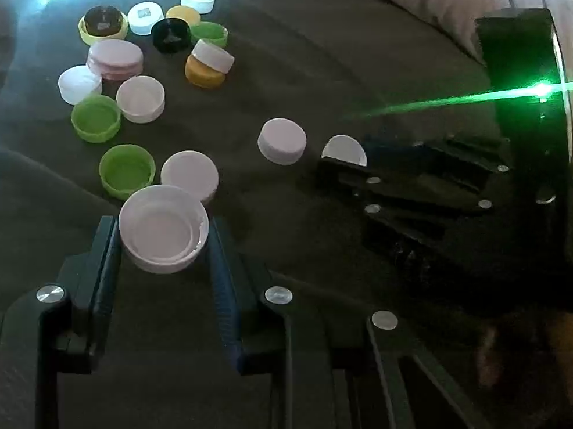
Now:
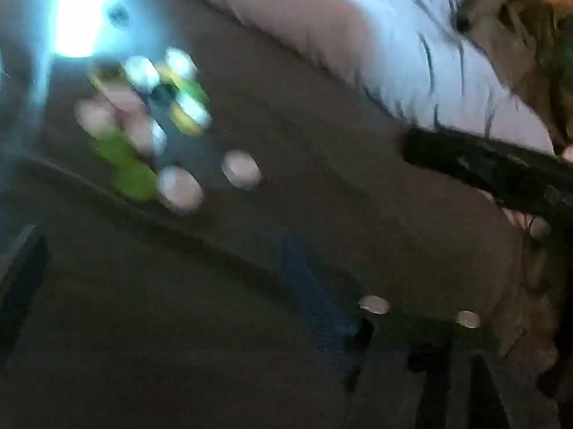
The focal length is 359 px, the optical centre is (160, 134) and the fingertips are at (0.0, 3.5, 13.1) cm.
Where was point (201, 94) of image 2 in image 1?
[220, 28]
